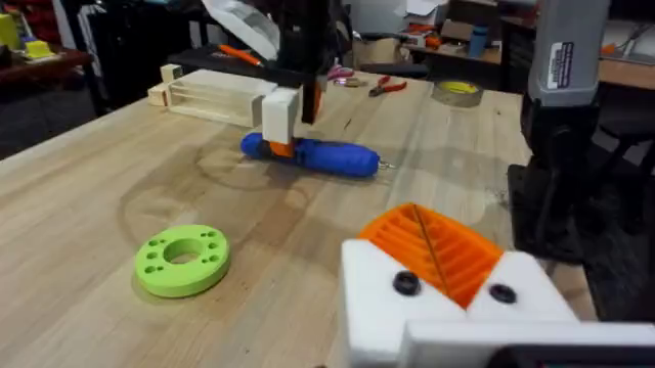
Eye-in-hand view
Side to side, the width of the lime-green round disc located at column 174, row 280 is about 9 cm.
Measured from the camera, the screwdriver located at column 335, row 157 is 51 cm away.
